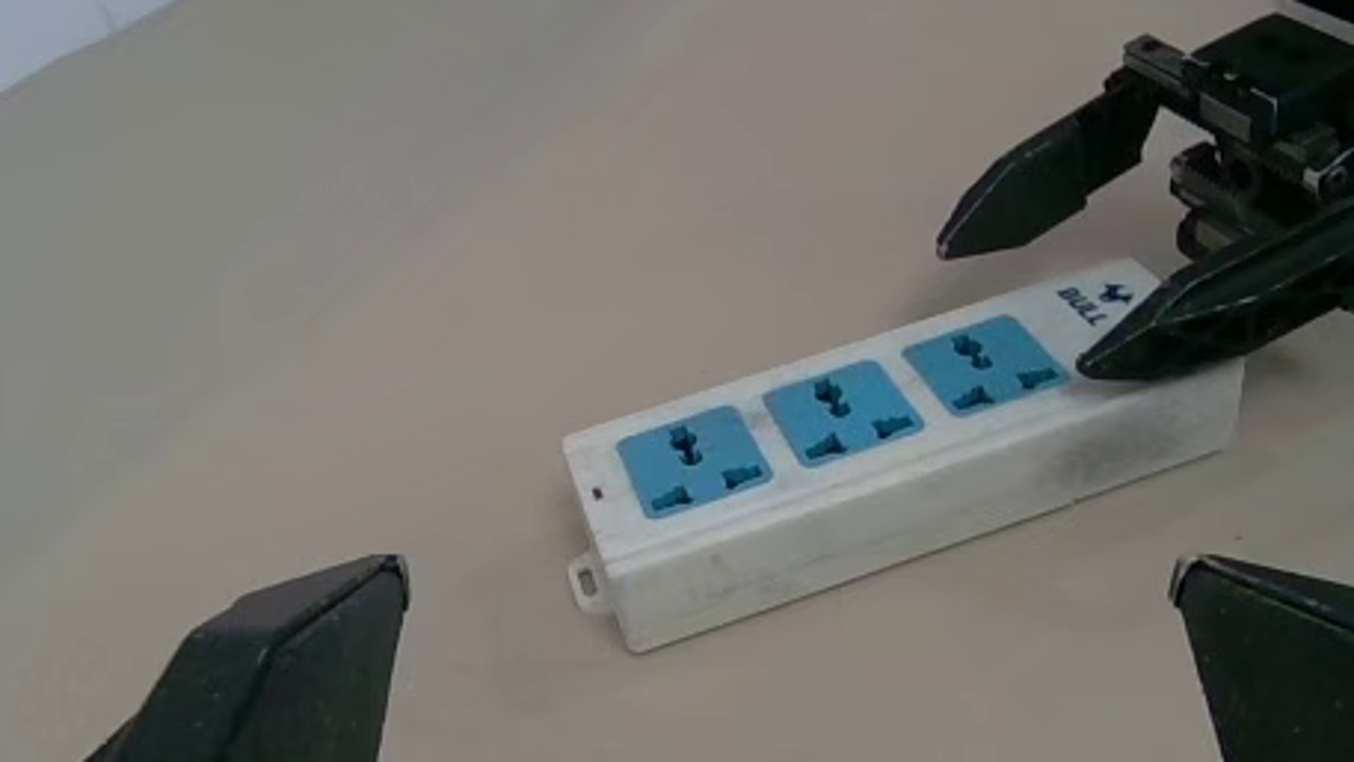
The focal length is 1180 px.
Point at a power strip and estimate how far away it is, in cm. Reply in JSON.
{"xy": [751, 493], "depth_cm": 27.3}
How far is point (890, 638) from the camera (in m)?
0.280
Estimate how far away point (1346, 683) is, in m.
0.077
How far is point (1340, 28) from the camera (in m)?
0.275
